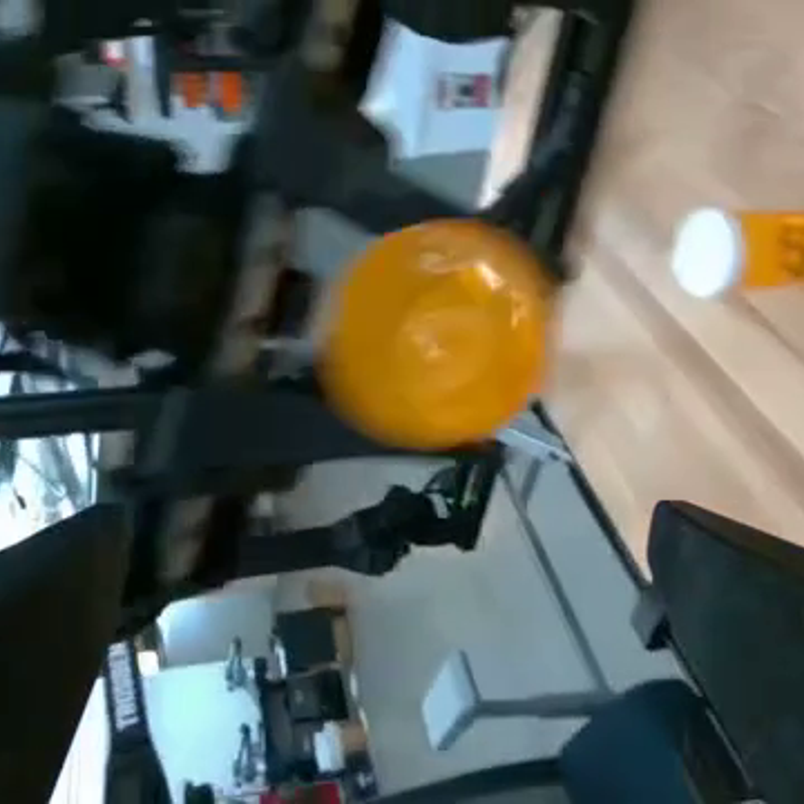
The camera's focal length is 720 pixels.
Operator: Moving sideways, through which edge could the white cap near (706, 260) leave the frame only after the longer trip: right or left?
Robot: left
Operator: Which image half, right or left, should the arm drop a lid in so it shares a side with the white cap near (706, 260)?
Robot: right
